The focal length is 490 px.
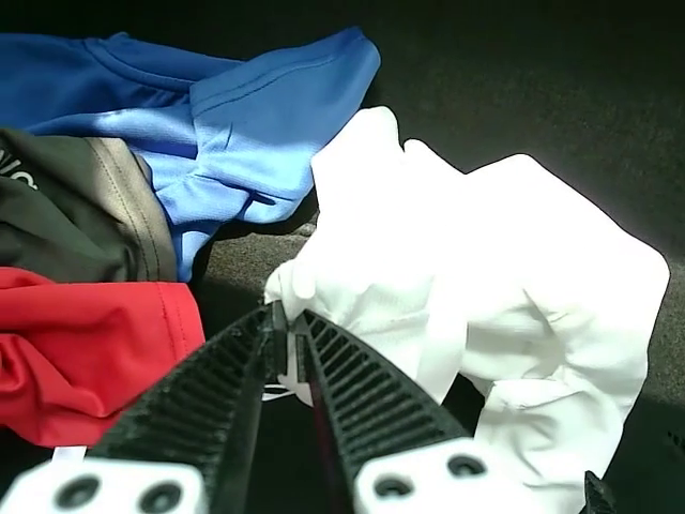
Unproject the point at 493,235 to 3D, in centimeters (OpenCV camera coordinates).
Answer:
(7.1, -0.6, 21.2)

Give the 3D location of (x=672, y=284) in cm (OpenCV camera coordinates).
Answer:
(19.4, 2.0, 27.7)

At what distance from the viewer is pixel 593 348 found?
7.71 inches

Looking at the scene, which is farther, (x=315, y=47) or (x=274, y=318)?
(x=315, y=47)

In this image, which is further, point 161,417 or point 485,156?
point 485,156

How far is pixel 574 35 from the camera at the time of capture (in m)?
0.280

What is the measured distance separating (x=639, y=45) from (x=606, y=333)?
18.2 centimetres

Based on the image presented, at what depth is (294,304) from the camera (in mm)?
142

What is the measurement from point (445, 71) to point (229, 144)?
0.133m

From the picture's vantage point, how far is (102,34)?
0.977 ft

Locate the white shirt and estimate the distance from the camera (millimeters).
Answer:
(513, 267), 203 millimeters

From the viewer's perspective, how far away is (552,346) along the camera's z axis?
0.670 feet

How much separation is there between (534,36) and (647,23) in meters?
0.063

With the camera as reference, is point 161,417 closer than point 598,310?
Yes

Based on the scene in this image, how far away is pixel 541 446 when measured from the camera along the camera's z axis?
203mm

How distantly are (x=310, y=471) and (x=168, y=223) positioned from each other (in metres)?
0.169

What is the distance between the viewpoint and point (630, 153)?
0.278 metres

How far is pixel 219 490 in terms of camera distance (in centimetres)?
8.0
